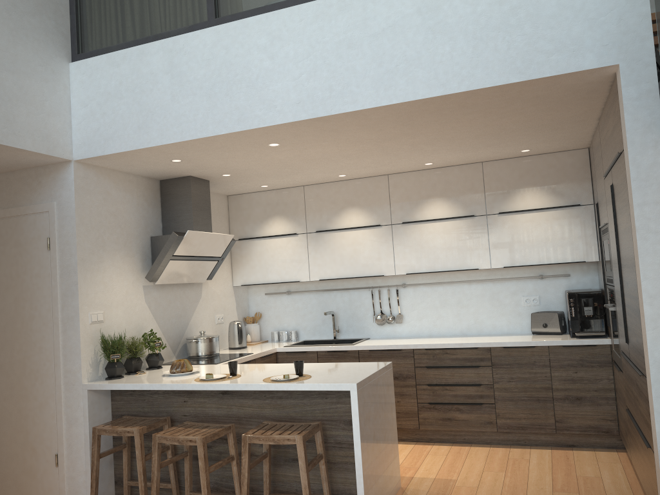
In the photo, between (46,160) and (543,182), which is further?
(543,182)

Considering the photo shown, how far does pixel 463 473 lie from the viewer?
4097mm

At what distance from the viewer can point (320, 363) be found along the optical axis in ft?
13.5

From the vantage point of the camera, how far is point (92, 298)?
407 centimetres

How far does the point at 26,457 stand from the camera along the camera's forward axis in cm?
407

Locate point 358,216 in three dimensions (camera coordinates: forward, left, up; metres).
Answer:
(5.44, -0.27, 0.29)

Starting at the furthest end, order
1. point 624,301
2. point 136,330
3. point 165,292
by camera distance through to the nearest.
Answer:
point 165,292
point 136,330
point 624,301

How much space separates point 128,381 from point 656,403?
10.3ft

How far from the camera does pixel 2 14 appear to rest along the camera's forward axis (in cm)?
357

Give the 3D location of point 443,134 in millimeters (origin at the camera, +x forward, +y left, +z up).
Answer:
(3972, -790, 786)

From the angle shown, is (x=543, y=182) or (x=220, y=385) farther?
(x=543, y=182)

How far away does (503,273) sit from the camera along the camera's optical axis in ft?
17.3

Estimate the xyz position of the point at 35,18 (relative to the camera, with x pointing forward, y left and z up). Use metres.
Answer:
(3.81, 1.96, 1.53)

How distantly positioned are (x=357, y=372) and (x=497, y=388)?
167 cm

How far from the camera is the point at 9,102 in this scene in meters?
3.56

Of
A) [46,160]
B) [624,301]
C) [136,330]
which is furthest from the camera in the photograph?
[136,330]

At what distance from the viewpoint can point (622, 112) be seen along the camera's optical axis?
2.82m

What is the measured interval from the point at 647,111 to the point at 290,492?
2.94 m

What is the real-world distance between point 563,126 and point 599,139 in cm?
25

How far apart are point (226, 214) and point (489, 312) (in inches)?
109

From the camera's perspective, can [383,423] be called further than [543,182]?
No

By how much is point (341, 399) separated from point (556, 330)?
91.9 inches

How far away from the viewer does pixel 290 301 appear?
6010 millimetres
